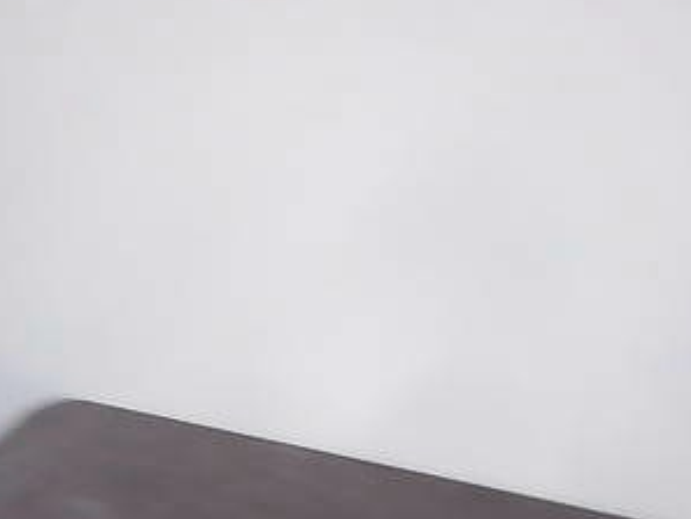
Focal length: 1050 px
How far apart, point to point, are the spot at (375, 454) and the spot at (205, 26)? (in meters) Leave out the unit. 0.440
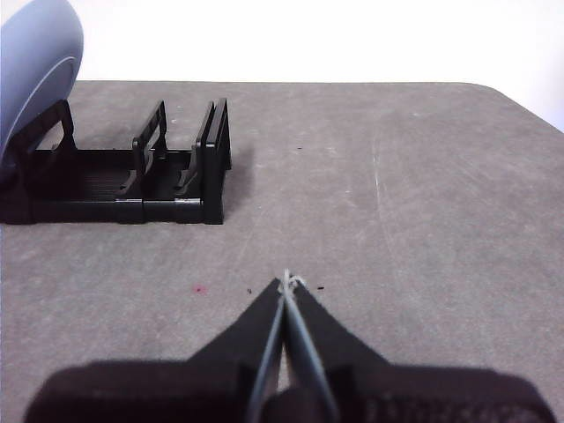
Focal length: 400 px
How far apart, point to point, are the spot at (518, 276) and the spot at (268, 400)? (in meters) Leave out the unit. 0.288
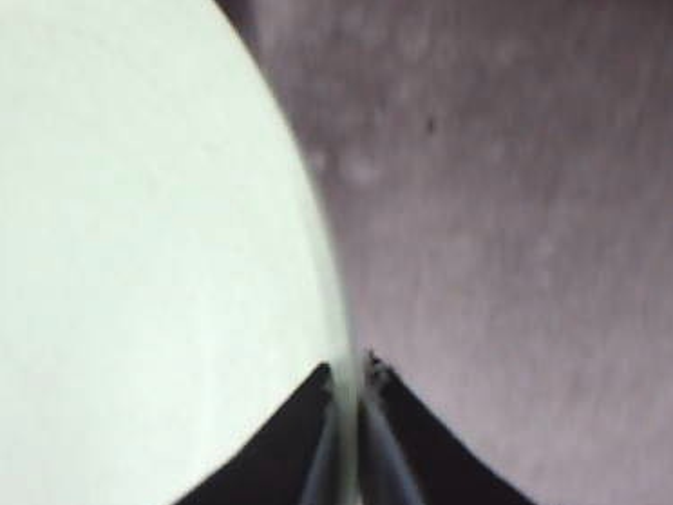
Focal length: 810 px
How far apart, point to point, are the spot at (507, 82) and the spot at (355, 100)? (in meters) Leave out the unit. 0.067
